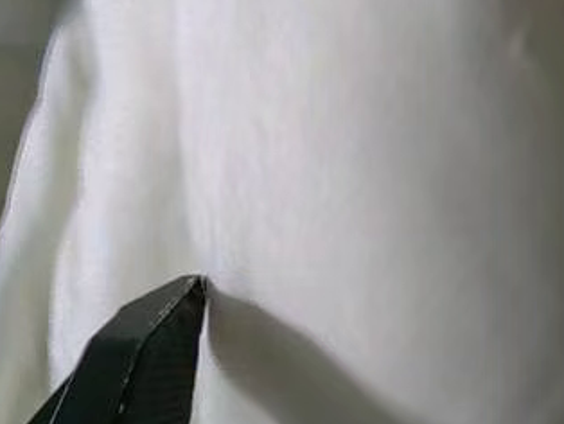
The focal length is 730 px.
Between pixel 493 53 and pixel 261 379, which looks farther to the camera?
pixel 261 379

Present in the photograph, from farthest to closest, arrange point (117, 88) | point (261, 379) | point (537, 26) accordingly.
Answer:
point (117, 88)
point (261, 379)
point (537, 26)

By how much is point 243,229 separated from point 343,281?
1.9cm

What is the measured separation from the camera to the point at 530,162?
0.075 meters

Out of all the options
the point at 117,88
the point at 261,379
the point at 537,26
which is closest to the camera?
the point at 537,26

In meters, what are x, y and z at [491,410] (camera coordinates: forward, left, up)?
(0.084, -0.024, -0.023)

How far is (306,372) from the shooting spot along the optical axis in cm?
9.7

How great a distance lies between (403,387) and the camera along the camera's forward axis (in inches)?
3.41

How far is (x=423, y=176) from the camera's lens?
3.05 inches

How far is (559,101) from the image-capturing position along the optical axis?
0.241ft

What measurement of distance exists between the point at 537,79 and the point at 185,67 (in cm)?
5.5

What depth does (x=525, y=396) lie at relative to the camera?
0.273 ft

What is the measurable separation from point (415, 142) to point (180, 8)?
0.049 m

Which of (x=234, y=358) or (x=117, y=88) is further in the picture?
(x=117, y=88)

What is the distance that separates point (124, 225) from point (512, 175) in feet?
0.287

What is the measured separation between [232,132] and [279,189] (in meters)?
0.012

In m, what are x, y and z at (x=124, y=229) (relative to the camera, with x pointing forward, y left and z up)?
(0.143, 0.030, -0.003)

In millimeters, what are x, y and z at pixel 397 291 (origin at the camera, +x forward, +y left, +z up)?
(83, -13, -9)

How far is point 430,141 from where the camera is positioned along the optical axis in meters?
0.076

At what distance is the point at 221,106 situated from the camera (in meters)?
0.101

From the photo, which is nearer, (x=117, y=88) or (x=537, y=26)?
(x=537, y=26)

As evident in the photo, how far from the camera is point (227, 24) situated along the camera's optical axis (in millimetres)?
96

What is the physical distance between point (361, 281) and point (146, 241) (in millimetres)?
66
